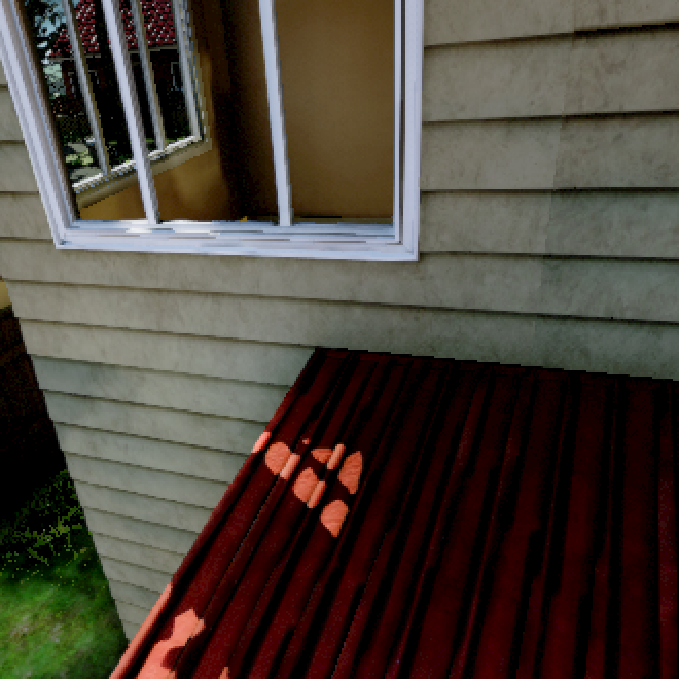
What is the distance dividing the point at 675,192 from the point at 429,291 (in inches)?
37.6

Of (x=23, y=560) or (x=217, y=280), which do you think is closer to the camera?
(x=217, y=280)

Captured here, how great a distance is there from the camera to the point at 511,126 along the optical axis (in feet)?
8.84

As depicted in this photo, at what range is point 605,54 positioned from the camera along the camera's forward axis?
2.52 metres

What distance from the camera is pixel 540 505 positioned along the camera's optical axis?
238 centimetres

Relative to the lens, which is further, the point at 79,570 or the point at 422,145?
the point at 79,570

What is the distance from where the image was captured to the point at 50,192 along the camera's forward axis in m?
3.49

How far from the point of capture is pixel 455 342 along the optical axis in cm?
311

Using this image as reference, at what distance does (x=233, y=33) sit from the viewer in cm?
597

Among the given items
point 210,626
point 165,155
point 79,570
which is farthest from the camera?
point 79,570

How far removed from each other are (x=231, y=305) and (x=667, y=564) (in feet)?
7.38

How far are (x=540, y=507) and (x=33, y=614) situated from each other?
5.99 m

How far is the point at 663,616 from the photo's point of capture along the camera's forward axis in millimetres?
1953

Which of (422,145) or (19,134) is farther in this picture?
(19,134)

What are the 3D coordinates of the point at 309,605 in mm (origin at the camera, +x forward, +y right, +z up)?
(2057, -101, -882)

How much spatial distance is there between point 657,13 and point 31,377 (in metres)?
7.61

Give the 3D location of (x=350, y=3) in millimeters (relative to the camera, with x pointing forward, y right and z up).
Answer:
(5605, 36, 2501)

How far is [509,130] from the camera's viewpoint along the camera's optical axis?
8.86 feet

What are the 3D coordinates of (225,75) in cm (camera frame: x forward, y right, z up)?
(606, -103, 220)

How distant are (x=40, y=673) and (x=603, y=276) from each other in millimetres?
5861

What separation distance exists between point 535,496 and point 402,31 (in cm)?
176

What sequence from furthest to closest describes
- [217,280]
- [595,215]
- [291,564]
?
[217,280] → [595,215] → [291,564]

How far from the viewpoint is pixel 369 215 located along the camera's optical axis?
245 inches
